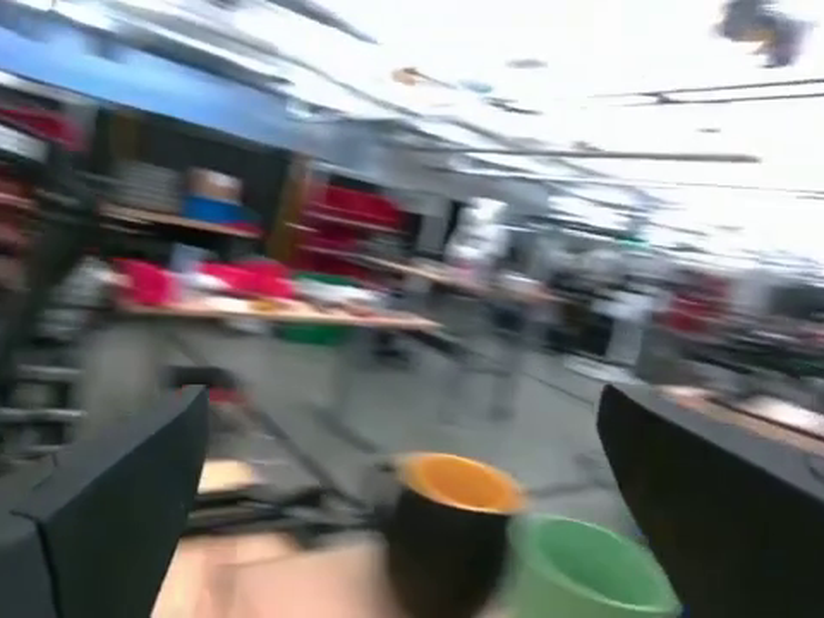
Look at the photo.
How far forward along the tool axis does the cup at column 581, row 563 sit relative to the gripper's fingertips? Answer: The cup at column 581, row 563: 170 mm.
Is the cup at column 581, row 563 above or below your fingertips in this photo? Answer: The cup at column 581, row 563 appears below the fingertips in the photo.
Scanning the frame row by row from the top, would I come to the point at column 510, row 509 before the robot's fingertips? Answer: No.
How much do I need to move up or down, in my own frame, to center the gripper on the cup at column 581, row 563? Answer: You need 212 mm down.
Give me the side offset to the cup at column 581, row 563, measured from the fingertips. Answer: Looks like 133 mm to the right.
